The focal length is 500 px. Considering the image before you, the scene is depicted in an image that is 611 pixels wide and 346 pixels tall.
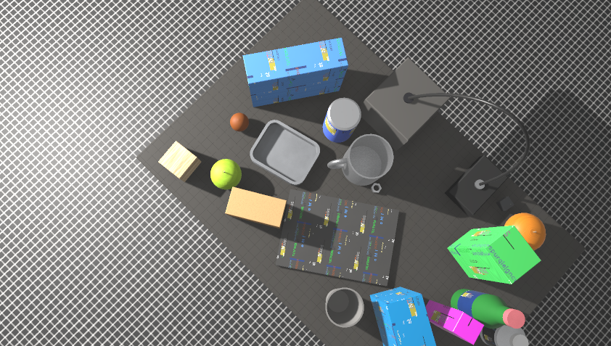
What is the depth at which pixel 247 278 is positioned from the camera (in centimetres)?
161.7

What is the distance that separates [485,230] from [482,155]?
177 mm

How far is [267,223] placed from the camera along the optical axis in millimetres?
973

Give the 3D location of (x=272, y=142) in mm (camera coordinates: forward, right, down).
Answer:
(1070, -71, -66)

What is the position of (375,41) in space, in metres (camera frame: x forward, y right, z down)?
(1.759, 0.248, -0.466)

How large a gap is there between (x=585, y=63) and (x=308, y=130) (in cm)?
126.1

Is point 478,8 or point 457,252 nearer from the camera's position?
point 457,252

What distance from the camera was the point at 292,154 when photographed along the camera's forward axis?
42.07 inches

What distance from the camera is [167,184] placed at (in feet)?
3.441

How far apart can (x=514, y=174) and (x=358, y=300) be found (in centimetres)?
101.3

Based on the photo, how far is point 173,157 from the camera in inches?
39.47

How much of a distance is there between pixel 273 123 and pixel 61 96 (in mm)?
983

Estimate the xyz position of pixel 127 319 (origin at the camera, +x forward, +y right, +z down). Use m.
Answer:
(1.580, -0.567, 0.467)

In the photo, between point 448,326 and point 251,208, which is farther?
point 251,208

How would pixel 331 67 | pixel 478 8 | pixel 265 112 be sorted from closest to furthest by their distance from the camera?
pixel 331 67 < pixel 265 112 < pixel 478 8

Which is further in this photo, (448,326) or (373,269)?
(373,269)

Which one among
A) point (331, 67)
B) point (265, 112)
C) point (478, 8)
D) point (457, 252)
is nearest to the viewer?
point (331, 67)

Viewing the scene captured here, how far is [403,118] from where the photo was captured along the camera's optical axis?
98.7 centimetres

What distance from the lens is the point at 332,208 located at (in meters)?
1.049

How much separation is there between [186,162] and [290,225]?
0.250 meters

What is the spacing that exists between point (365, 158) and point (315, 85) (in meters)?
0.191

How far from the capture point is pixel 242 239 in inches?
40.94

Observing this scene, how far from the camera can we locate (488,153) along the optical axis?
5.640ft
